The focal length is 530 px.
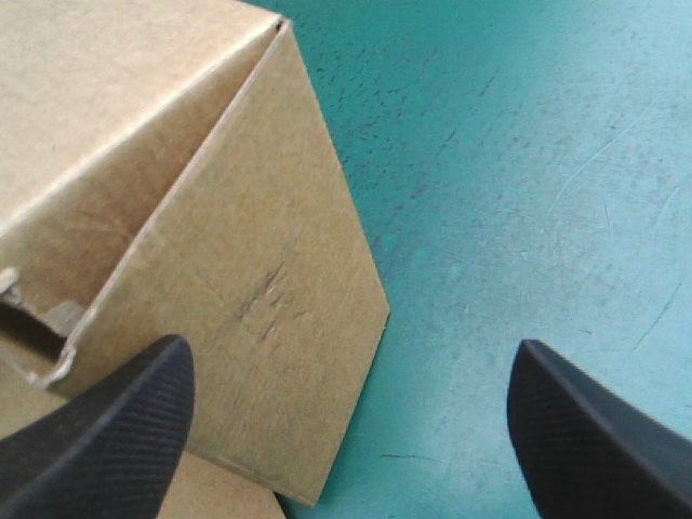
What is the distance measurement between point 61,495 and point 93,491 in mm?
10

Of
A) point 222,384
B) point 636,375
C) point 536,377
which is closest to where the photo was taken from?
point 536,377

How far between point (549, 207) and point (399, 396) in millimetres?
130

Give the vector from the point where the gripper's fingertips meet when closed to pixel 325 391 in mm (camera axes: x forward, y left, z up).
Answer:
(104, 9, -35)

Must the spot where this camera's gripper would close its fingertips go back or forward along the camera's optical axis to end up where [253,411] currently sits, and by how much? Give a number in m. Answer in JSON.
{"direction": "forward", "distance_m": 0.051}

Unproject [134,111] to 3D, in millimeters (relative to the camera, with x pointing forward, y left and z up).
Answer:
(104, 41, 24)

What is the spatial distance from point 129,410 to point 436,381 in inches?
7.72

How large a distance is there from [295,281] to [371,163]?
178 millimetres

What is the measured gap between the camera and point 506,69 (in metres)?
0.342

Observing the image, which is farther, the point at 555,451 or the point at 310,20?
the point at 310,20

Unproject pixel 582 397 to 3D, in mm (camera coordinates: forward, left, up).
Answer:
(93, -41, -28)

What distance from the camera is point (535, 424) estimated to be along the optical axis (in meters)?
0.107

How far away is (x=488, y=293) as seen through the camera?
0.278m

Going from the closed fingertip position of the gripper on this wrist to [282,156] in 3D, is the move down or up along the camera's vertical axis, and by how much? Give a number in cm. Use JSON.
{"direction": "up", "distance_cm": 5.3}

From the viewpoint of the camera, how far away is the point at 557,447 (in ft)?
0.320

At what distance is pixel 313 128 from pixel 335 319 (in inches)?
3.52

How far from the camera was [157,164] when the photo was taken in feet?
0.352

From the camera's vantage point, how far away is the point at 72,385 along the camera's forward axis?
4.08 inches

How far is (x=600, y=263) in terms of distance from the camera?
0.885 ft

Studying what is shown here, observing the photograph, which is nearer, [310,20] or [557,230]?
[557,230]

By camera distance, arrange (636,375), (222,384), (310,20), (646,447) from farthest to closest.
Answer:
(310,20), (636,375), (222,384), (646,447)

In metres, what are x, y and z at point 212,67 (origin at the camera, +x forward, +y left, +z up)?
(0.111, 0.027, 0.034)

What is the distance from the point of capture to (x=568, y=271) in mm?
272

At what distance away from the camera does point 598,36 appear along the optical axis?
0.335 metres

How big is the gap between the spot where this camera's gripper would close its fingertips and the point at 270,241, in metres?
0.047

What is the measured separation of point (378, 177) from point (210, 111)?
0.222 metres

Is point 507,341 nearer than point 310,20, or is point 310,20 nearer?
point 507,341
